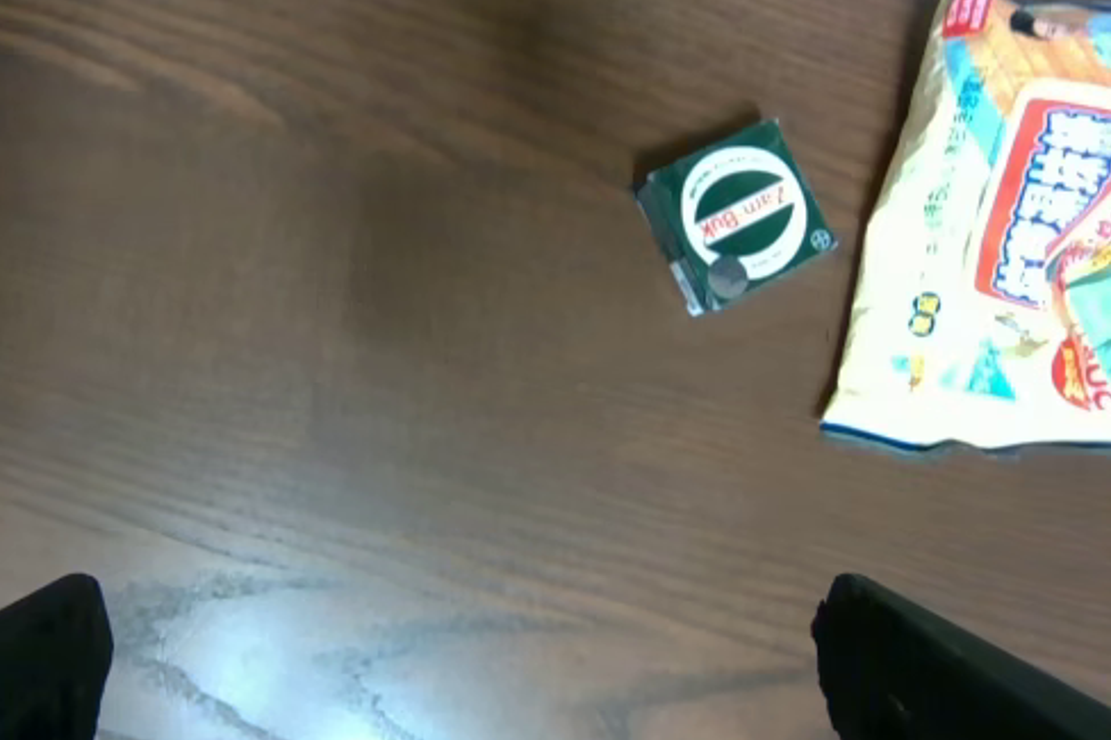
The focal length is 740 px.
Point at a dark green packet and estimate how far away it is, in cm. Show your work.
Position in the image: (731, 208)
Opposite edges: (664, 251), (804, 181)
Apparent span = sqrt((804 - 664)^2 + (251 - 181)^2) = 157 px
True span: about 6.5 cm
Distance from the camera = focal length * true span / apparent span = 740 * 6.5 / 157 = 30.6 cm
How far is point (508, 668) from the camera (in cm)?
30.6
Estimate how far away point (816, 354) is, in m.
0.33
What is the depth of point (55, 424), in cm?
29.3
